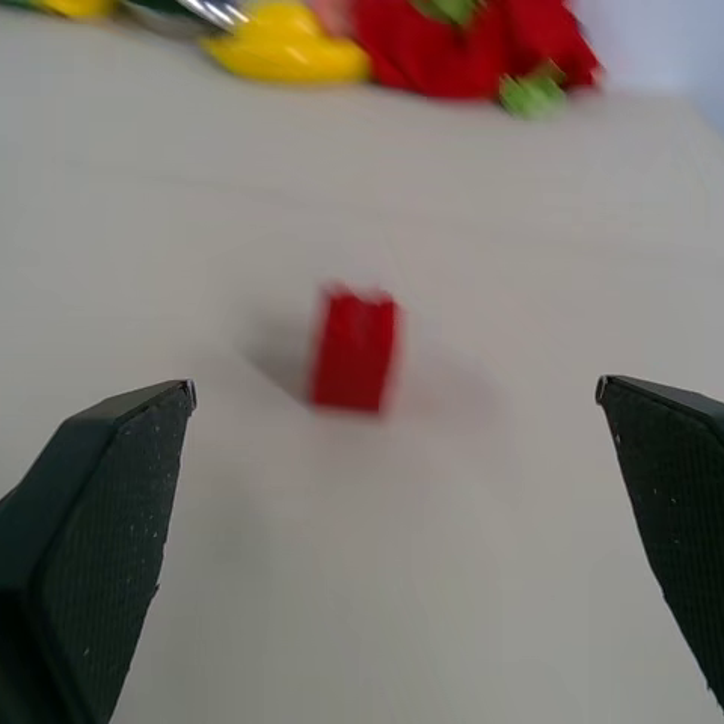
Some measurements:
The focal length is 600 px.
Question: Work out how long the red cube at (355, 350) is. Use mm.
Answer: 44 millimetres

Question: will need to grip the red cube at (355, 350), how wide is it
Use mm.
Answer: 29 millimetres

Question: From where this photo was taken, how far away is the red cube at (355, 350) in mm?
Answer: 209 millimetres

